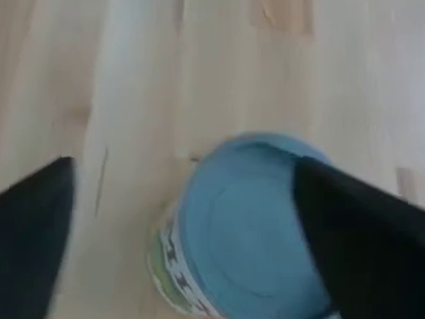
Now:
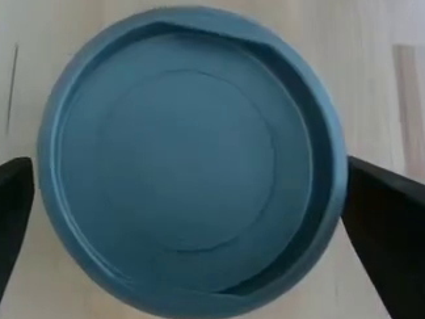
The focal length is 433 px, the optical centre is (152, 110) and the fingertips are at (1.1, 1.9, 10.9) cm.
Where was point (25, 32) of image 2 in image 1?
[113, 137]
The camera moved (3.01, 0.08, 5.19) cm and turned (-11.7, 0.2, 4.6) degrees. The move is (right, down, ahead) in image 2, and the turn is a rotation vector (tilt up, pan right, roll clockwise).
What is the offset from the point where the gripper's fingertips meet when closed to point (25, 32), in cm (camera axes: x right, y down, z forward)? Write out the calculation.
Same point in image 1: (113, 137)
Lens distortion: small
Without the rotation = (113, 137) rotated by (11.7, -0.2, -4.6) degrees = (110, 51)
Parallax in x = 110 - 25 = 85 px
Pixels from centre = 110 - 152 = -42 px
Depth = (focal length × move right - pixels from centre × move ahead) / parallax = (433 × 3.01 - (-42) × 5.19) / 85 = (1303.33 - (-217.98)) / 85 = 1521.31 / 85 = 17.9 cm
Right of the camera = (x - centre x) × depth / focal length = (25 - 152) × 17.9 / 433 = -5.3 cm
Down from the camera = (y - centre y) × depth / focal length = (32 - 110) × 17.9 / 433 = -3.2 cm
From the fingertips = (right, down, depth) - fingertips = (-5.3, -3.2, 17.9) - (1.1, 1.9, 10.9) = (-6.4, -5.1, 7.0) cm
Between the fingers? no
